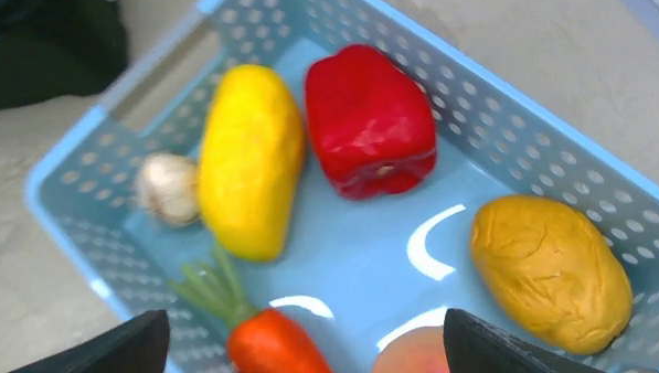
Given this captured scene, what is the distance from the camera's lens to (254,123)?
10.95 inches

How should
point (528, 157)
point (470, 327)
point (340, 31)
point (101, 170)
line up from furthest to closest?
point (340, 31) > point (101, 170) > point (528, 157) > point (470, 327)

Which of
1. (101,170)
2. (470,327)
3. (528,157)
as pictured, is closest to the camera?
(470,327)

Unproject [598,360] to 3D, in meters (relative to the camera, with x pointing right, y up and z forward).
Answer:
(0.134, -0.086, 0.238)

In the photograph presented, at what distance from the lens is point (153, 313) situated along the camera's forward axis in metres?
0.128

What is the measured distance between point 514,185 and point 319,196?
0.397 ft

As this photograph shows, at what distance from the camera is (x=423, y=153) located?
25.7 cm

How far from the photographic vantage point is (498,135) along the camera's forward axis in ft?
0.869

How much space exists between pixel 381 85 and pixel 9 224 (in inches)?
11.46

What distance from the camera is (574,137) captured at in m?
0.225

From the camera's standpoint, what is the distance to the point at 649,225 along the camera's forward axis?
231 mm

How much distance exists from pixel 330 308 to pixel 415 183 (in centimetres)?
9.3

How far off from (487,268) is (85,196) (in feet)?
0.776

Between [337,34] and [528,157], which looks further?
[337,34]

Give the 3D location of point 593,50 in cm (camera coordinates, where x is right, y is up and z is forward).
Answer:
(17.5, 9.0, 32.6)

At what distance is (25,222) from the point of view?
34.3 centimetres

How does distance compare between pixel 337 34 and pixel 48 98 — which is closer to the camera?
pixel 337 34

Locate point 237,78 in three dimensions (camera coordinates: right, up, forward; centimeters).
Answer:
(-5.6, 6.5, 28.9)

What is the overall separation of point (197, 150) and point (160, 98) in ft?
0.181

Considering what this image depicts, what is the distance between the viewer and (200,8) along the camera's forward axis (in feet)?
0.896

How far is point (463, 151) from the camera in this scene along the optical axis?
309 mm

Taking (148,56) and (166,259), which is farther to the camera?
(166,259)

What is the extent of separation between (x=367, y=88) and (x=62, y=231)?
181 millimetres
